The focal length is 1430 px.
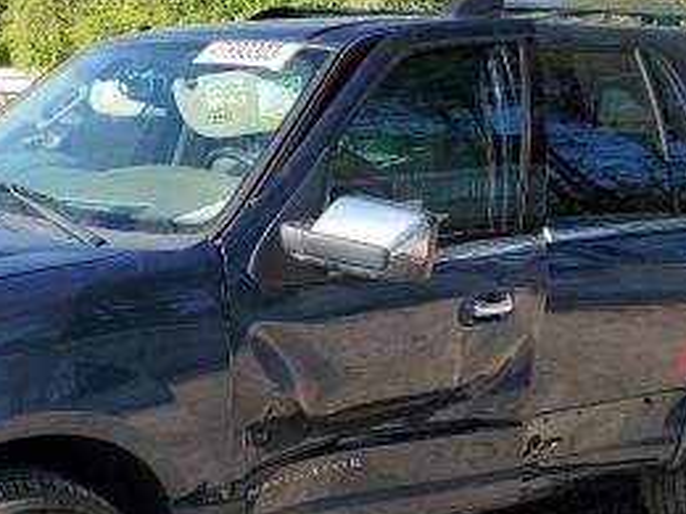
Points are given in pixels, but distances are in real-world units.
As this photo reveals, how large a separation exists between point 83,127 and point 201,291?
3.65 feet

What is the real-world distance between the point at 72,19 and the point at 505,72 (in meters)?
42.8

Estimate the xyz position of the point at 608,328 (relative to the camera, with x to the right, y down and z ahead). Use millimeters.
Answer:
(829, 231, 4663)

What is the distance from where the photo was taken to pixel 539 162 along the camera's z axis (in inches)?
178

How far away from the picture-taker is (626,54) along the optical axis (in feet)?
16.4

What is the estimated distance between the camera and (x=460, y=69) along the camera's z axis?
441cm

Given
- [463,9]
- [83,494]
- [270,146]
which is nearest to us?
[83,494]

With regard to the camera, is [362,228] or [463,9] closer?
[362,228]

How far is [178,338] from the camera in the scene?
136 inches

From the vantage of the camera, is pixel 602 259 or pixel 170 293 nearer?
pixel 170 293

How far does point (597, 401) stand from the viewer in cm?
470

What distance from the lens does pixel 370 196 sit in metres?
3.98

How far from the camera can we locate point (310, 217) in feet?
12.5

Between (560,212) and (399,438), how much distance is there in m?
0.97

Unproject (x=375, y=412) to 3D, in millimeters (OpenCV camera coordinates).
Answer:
(90, 428, 3954)

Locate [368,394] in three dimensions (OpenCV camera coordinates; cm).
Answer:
(7, 37, 392)

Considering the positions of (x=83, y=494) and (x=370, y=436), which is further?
(x=370, y=436)

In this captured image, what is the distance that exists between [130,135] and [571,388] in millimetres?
1578

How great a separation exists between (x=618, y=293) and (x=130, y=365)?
1909mm

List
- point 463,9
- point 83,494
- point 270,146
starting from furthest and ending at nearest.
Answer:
point 463,9
point 270,146
point 83,494

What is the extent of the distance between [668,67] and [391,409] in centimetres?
184

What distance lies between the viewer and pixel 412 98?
13.9 ft

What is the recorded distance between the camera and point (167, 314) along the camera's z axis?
344 cm
